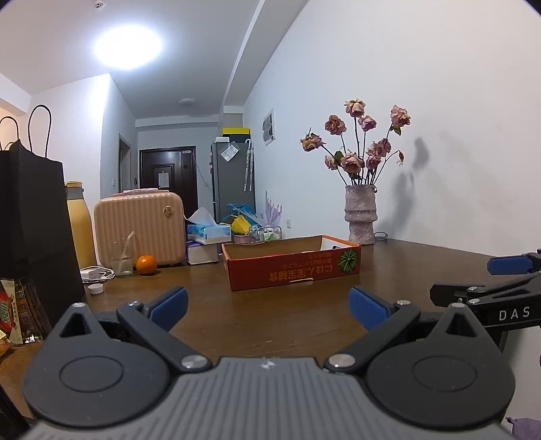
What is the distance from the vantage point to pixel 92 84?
222.9cm

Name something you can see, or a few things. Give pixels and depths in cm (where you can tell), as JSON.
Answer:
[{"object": "white cable", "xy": [96, 272]}, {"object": "peach case", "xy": [139, 227], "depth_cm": 70.7}, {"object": "glass", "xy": [121, 257]}, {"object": "brown table", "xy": [271, 311], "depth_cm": 41.8}, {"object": "shallow red cardboard box", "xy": [292, 266], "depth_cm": 55.0}, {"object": "tissue box", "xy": [208, 232], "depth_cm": 76.5}]

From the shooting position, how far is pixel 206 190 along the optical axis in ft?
16.050

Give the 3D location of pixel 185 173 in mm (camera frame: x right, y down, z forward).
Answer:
(-1663, -1047, 4761)

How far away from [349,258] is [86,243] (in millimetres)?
803

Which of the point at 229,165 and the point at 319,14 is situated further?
the point at 229,165

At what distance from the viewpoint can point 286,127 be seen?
2188 mm

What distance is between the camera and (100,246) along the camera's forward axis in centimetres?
65.6

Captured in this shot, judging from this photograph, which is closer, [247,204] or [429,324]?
[429,324]

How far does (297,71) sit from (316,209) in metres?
1.169

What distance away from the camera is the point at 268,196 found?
2855mm

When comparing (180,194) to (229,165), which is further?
(180,194)

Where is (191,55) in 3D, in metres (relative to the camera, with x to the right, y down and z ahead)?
(-0.921, -2.003, 2.375)

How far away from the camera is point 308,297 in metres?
0.471

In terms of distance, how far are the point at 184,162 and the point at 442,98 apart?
15.572ft

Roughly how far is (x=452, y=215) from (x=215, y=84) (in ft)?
11.712

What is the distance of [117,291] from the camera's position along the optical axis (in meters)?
0.513

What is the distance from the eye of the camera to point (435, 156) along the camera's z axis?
77.0cm
